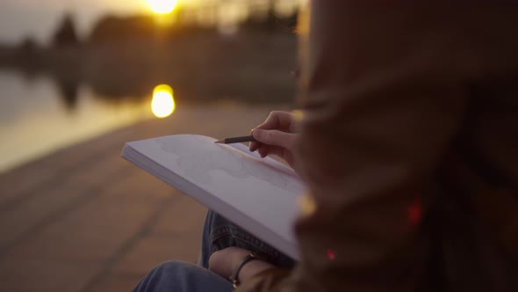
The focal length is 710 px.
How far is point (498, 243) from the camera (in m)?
0.658
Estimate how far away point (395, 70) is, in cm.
62.7
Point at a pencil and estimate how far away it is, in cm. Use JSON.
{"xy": [236, 140], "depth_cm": 107.2}
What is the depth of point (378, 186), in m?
0.628
